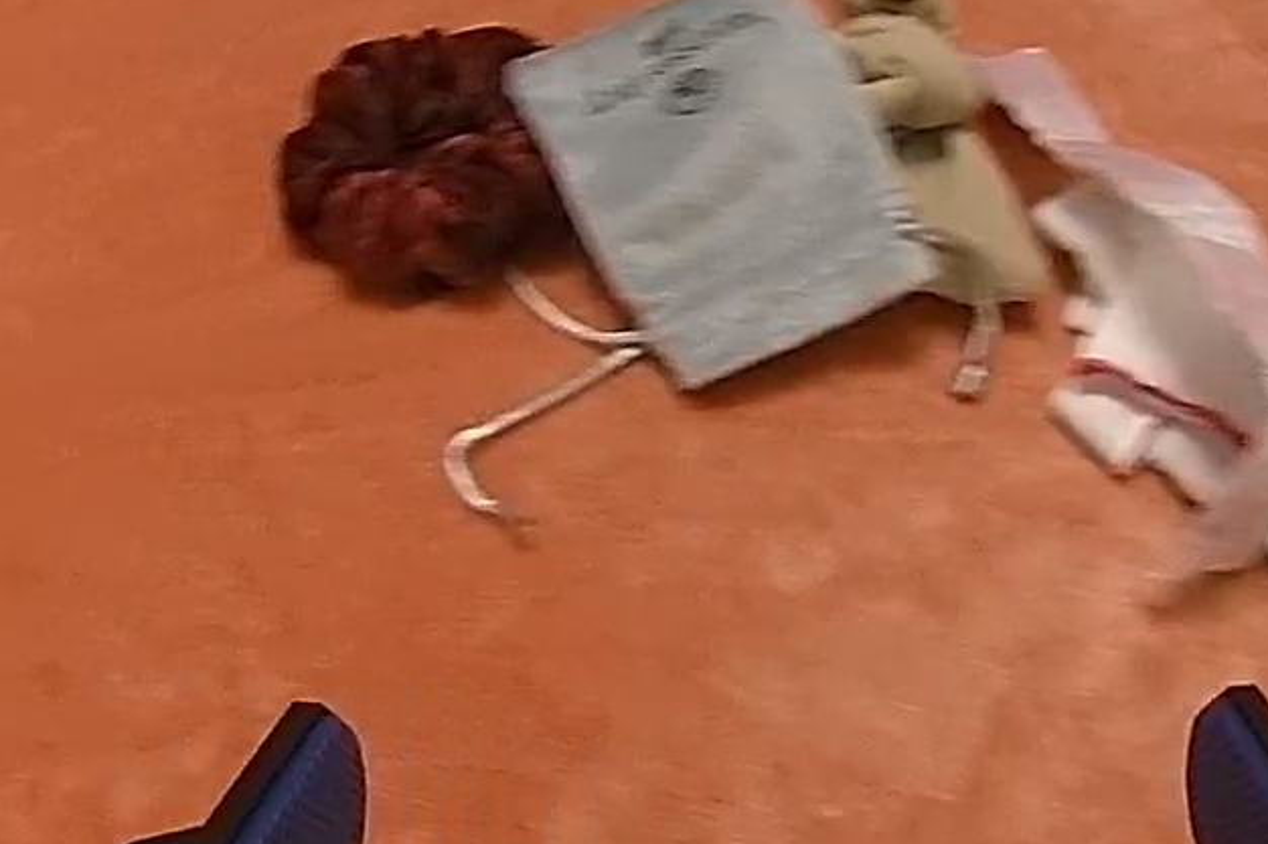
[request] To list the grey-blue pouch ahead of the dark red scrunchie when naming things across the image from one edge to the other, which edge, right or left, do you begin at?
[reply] right
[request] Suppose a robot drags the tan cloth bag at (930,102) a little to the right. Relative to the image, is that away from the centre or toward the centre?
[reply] away from the centre
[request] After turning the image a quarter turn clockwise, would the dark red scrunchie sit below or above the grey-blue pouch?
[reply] above
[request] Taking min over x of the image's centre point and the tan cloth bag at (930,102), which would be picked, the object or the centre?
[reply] the centre
